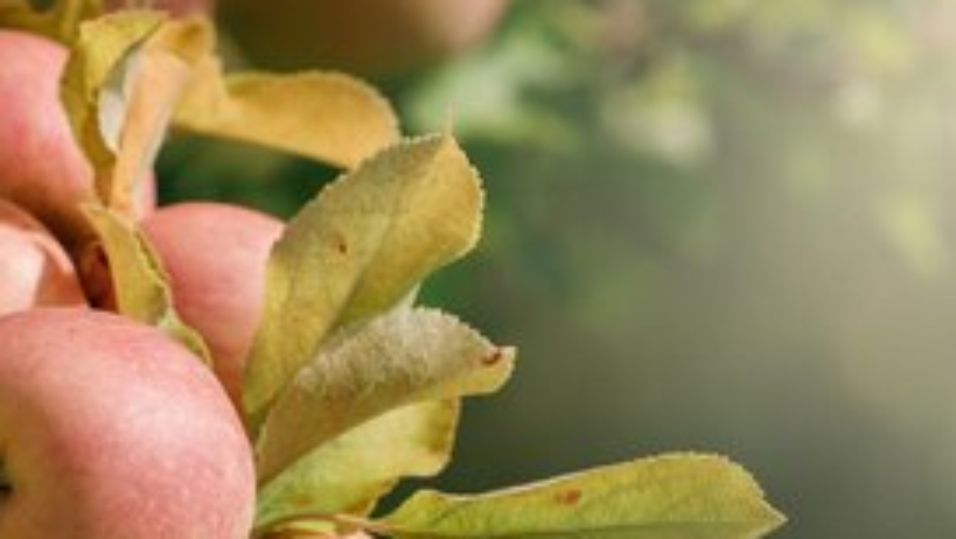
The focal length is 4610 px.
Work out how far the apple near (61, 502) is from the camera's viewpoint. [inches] About 32.7 in.
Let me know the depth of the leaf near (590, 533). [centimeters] Estimated at 87.6 cm.
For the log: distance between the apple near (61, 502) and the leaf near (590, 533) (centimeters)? It comes to 11.0 cm.
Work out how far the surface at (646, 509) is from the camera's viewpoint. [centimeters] 86.9 cm, roughly.
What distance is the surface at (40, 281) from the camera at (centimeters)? That's 89.4 cm.
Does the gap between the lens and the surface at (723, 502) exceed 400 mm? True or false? true
